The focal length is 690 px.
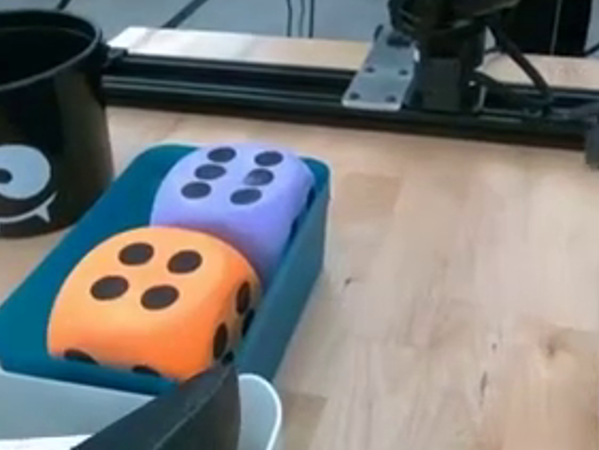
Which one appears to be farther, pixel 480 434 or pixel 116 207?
pixel 116 207

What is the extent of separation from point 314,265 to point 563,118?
0.256 m

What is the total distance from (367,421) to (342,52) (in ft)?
1.462

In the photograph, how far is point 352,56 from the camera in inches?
27.18

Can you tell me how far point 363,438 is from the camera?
342 mm

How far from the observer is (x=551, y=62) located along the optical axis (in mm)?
657

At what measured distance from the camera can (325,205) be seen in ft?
1.362

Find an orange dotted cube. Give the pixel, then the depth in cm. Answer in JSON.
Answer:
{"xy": [154, 303], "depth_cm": 31.2}

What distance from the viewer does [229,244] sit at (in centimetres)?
35.2

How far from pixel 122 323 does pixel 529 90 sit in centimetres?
40.9

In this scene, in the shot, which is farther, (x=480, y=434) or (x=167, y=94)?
(x=167, y=94)

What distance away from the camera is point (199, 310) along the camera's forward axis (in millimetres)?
311

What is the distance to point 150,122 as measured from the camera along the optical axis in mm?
626

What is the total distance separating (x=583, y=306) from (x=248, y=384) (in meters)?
0.230

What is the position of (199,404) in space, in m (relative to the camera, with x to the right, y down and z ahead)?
(-0.013, 0.023, 0.089)

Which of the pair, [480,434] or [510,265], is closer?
[480,434]

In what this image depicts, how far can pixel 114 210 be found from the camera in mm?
403

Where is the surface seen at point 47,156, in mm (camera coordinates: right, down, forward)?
(-163, -44, 468)
